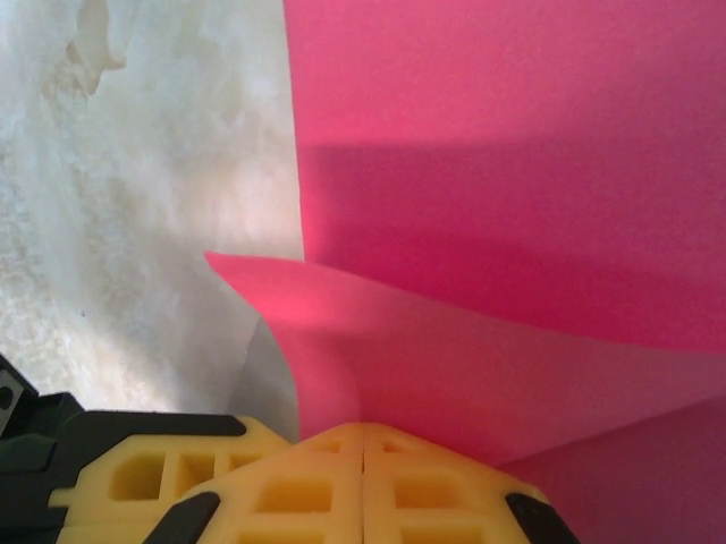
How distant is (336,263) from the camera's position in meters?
0.094

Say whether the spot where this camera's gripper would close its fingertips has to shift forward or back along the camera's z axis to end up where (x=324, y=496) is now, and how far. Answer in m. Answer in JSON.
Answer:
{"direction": "back", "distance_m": 0.023}

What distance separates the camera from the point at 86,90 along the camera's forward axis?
6.15 inches

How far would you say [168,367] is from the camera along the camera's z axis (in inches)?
6.54

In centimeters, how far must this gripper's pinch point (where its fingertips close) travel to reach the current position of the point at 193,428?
4.3

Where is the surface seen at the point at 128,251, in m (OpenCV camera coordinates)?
(-0.087, -0.010, 0.165)

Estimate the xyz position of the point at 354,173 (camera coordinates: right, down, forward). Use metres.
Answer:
(-0.002, -0.020, 0.085)

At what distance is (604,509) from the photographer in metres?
0.069

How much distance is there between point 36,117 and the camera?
195 mm

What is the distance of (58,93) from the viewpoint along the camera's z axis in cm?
17.3

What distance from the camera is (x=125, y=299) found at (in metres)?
0.177

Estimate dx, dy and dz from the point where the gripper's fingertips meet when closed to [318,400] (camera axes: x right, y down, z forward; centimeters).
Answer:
(-1.1, -0.6, 1.3)

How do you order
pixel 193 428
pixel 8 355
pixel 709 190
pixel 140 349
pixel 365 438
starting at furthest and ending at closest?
pixel 8 355
pixel 140 349
pixel 193 428
pixel 365 438
pixel 709 190

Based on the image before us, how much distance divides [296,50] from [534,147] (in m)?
0.054

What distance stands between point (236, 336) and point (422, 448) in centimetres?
7.2

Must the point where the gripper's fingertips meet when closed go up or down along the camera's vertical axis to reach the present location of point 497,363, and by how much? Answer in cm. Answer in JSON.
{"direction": "up", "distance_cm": 2.1}

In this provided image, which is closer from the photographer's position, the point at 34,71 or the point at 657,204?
the point at 657,204

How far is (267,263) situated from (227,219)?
0.021m

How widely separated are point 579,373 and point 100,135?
0.553 feet

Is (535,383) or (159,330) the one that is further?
(159,330)

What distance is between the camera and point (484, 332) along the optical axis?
2.96 inches

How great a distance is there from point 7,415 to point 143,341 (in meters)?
0.068

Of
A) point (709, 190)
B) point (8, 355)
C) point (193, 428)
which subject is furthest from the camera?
point (8, 355)

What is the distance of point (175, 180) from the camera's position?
0.434ft

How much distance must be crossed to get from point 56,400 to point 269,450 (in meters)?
0.070

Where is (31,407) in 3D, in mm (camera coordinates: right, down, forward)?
(-89, 35, 118)

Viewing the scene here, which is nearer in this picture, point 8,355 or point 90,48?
point 90,48
